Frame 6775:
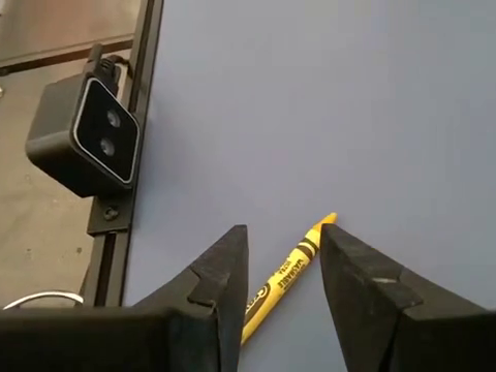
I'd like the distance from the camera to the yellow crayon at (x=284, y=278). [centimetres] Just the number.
14.3

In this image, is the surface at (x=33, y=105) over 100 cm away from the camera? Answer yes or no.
yes

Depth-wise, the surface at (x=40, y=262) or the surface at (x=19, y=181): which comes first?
surface at (x=40, y=262)

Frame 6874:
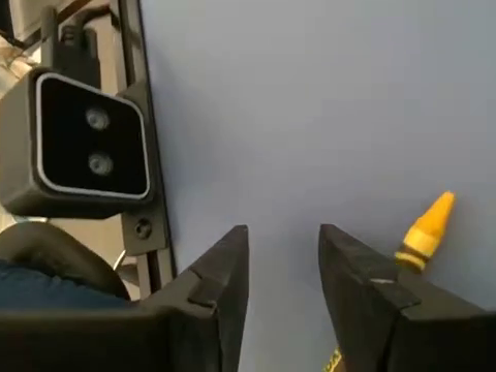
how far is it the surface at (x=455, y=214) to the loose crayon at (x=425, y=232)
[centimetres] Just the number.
1.2

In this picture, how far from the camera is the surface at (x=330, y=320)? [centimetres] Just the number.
10.8

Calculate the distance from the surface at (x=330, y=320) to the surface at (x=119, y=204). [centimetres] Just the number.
8.6

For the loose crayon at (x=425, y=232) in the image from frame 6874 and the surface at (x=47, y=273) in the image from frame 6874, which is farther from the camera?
surface at (x=47, y=273) in the image from frame 6874

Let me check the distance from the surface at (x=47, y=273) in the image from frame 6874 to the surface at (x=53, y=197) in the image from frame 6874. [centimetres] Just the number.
47.6

